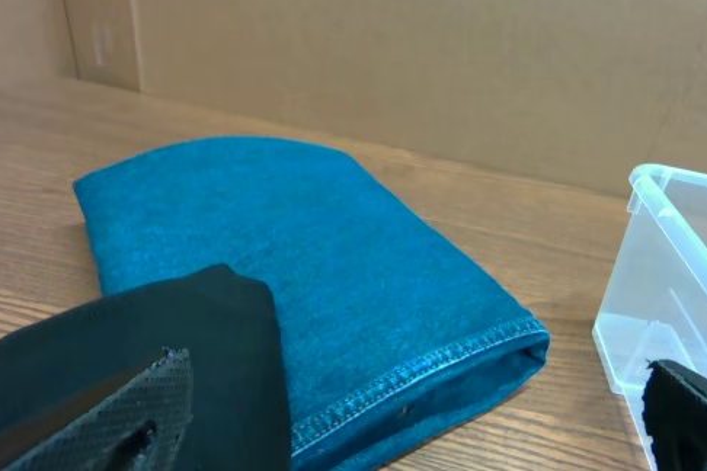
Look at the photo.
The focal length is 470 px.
(1) Could you tell me how far to the left or right the black cloth at pixel x=202, y=313 is from the fingers? Tell me briefly.
Solution: I'd say 9.4 centimetres to the left.
(2) How far is the blue cloth at pixel x=416, y=345 from the end of the gripper fingers? Tell me briefly.
Solution: 16.6 centimetres, roughly.
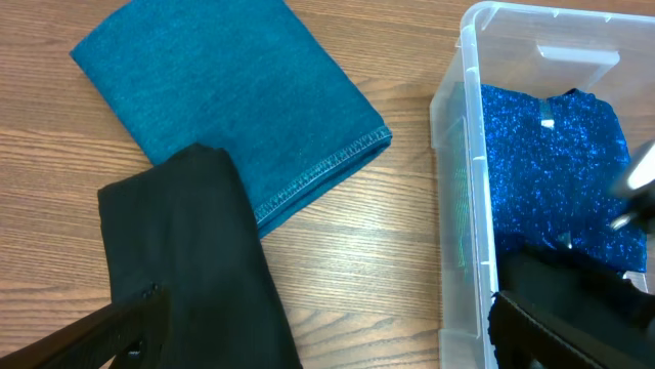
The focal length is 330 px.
(3) Could you tell me how far to the left or right the black cloth at pixel x=182, y=245 is from the fingers? Tell me briefly.
Solution: I'd say 12.7 centimetres to the left.
(4) How far is the blue cloth at pixel x=212, y=72 from the end of the gripper fingers? Tell me briefly.
Solution: 32.4 centimetres, roughly.
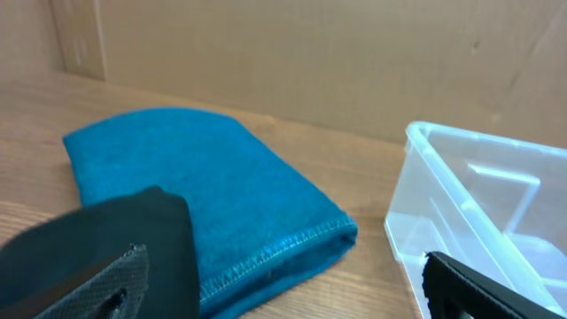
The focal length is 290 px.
(5) Could you tell me how far to the left or right the blue cloth at pixel x=275, y=233 is from the fingers? Tell me briefly.
Solution: I'd say 0.8 centimetres to the left.
(6) How far is the black cloth at pixel x=51, y=252 from the end of the gripper fingers? Tell me briefly.
Solution: 18.4 centimetres, roughly.
